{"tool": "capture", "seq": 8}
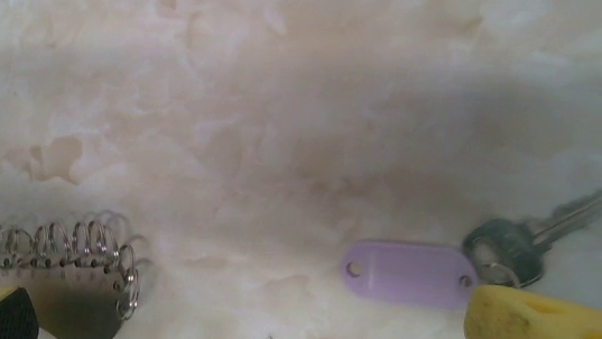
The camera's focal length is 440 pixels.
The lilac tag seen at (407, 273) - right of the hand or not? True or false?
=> true
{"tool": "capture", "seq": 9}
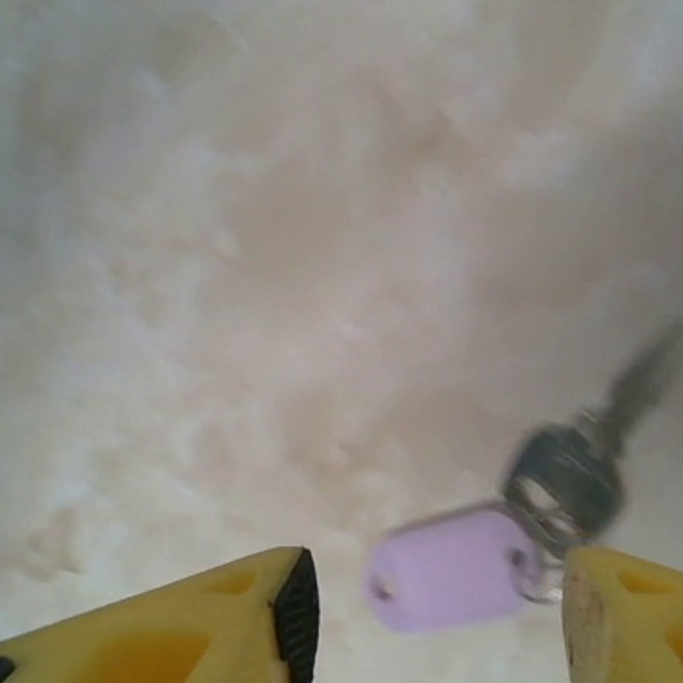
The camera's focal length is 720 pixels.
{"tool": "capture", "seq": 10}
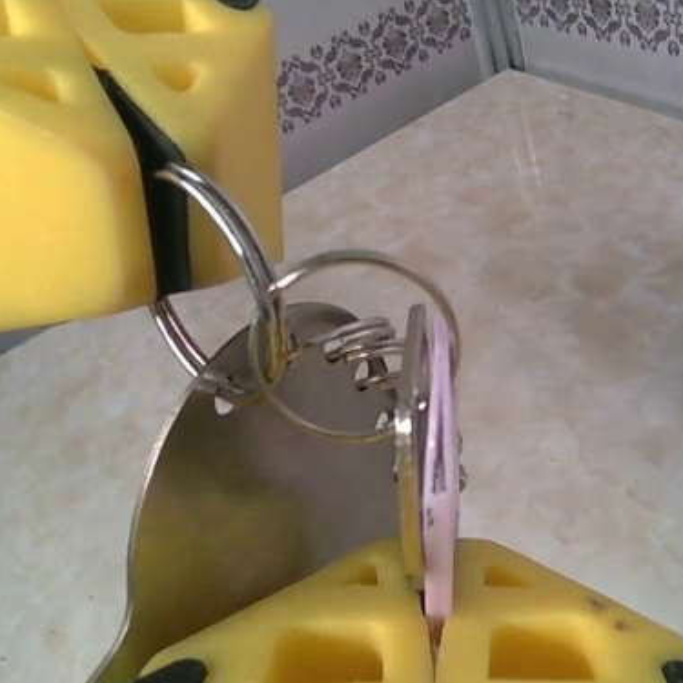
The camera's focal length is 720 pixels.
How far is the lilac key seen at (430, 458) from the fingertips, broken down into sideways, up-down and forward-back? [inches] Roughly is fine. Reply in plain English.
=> Along the gripper's own axes, the lilac key seen at (430, 458) is offset from the fingertips by 0 inches to the left, 1 inch up and 0 inches back.
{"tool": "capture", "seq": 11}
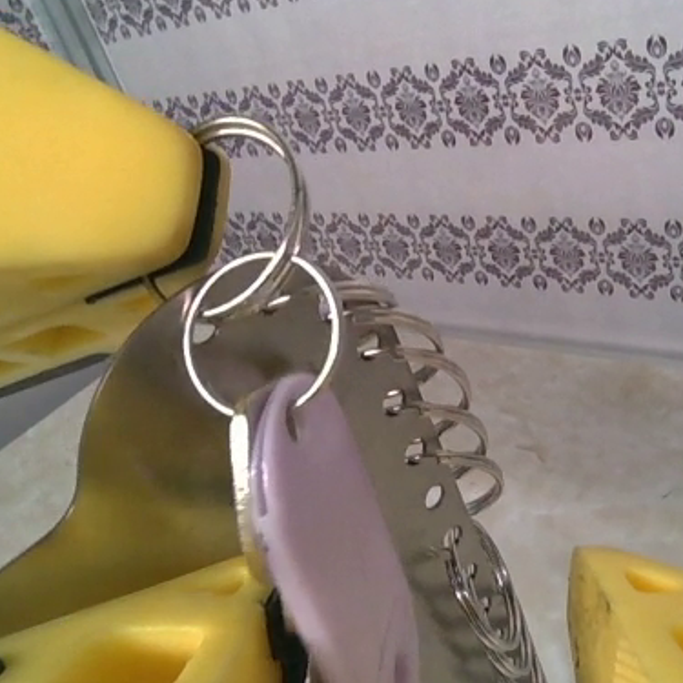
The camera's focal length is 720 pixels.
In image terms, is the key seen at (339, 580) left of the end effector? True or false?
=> true
